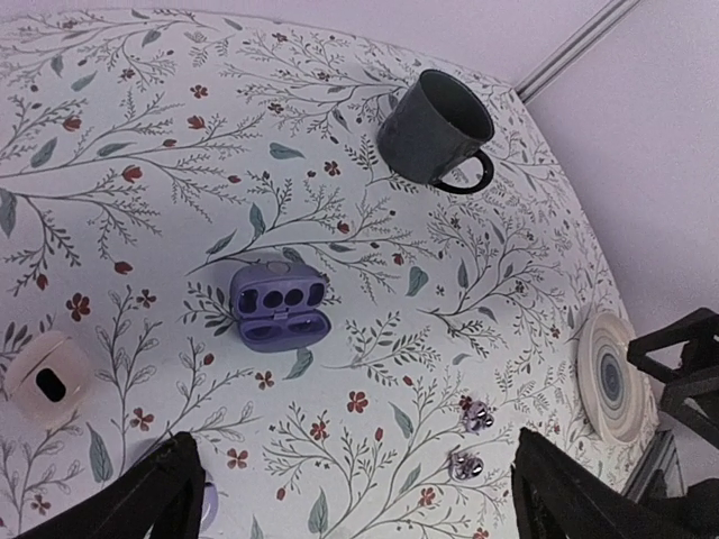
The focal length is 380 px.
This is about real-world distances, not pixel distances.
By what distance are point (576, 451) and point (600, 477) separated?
0.072 m

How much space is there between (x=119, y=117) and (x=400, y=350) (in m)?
0.296

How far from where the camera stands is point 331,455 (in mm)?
235

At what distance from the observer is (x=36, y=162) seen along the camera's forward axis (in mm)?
206

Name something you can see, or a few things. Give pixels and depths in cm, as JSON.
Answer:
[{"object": "open charging case", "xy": [280, 305], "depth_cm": 24.0}]

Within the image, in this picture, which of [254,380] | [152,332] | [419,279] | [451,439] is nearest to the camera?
[152,332]

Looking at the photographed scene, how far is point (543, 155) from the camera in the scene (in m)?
0.593

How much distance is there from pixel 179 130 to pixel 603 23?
0.713 m

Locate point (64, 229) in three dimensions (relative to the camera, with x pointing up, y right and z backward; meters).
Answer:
(0.023, -0.195, -0.204)

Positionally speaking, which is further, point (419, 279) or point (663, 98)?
point (663, 98)

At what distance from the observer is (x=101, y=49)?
0.265 m

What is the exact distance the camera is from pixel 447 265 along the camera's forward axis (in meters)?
0.360

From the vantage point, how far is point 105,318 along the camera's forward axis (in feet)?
0.657

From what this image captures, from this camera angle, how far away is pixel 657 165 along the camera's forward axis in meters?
0.500

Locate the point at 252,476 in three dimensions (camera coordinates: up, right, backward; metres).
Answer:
(-0.130, -0.064, -0.205)

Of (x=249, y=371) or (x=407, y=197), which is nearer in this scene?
(x=249, y=371)

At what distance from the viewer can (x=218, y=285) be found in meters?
0.246

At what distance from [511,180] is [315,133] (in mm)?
293
